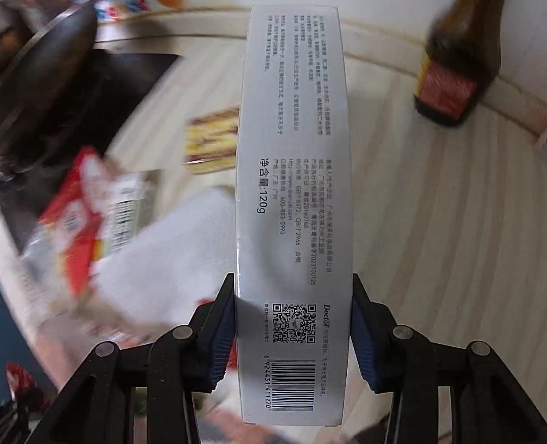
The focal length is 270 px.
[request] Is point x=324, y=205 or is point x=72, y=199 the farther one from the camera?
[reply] point x=72, y=199
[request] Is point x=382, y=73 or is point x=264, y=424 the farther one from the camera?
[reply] point x=382, y=73
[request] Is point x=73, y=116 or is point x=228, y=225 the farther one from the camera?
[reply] point x=73, y=116
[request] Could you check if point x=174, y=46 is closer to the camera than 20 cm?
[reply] no
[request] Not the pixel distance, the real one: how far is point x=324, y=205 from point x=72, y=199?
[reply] 28.0 cm
